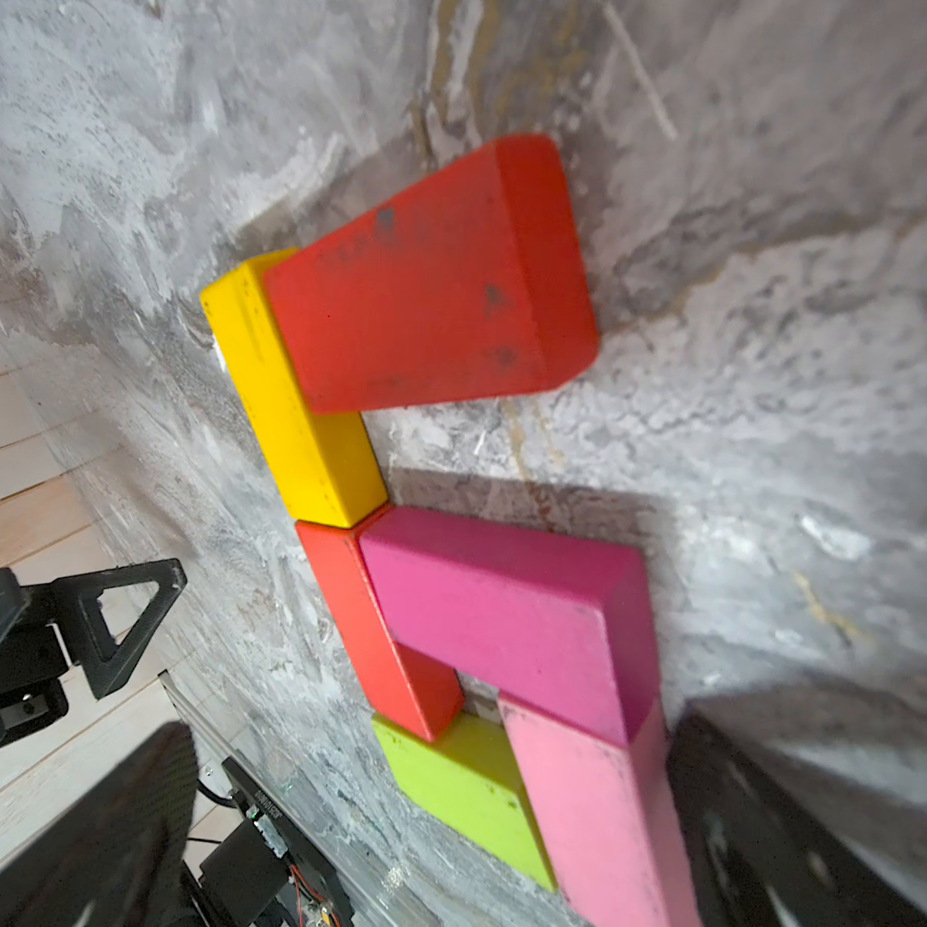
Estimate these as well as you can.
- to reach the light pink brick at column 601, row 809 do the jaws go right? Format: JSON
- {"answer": true}
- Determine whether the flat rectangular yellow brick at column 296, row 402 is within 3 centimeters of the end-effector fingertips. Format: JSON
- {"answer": false}
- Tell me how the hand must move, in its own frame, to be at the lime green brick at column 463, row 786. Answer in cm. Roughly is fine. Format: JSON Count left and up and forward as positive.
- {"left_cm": -1, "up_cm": -5, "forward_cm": 3}
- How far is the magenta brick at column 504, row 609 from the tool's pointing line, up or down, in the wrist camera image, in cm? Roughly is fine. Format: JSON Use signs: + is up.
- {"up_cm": 2}
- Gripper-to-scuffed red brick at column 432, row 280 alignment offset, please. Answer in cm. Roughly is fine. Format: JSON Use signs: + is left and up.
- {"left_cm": 0, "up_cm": 8}
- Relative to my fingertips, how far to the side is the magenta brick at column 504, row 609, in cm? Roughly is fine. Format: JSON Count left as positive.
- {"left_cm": -1}
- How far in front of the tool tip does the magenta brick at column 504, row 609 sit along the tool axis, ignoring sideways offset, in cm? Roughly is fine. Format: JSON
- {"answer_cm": 1}
